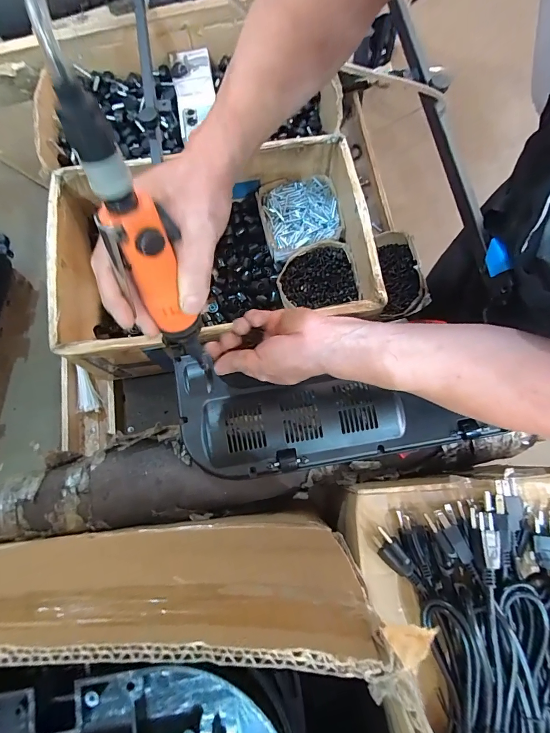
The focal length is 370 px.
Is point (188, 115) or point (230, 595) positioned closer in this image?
point (230, 595)

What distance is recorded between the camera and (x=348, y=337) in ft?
1.26

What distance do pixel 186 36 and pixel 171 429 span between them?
81.9 cm

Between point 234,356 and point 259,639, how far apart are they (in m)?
0.32

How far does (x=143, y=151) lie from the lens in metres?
0.79

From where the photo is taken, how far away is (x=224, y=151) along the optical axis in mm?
289

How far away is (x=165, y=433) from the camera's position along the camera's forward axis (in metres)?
0.51

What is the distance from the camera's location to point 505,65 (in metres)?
1.55

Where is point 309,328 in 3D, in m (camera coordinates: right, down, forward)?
(0.038, -0.041, 0.396)

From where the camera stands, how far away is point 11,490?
493mm

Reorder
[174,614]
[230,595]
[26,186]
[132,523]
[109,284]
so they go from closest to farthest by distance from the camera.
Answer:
[174,614] → [230,595] → [109,284] → [132,523] → [26,186]

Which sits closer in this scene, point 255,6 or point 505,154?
point 255,6

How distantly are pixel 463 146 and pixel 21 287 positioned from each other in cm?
210.0

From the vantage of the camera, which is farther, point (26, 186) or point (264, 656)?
point (26, 186)

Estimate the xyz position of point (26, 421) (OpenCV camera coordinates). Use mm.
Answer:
(-951, 210, 1399)

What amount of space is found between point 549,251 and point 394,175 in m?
1.29

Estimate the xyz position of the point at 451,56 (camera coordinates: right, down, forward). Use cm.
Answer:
(70.6, -123.6, 145.7)

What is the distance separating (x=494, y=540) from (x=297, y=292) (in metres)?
0.48

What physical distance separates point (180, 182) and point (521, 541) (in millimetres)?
478

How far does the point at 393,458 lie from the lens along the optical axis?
0.49 m

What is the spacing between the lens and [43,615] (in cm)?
17.2

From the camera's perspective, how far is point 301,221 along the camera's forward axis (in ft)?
2.37

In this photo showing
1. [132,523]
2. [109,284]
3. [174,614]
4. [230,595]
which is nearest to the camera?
[174,614]
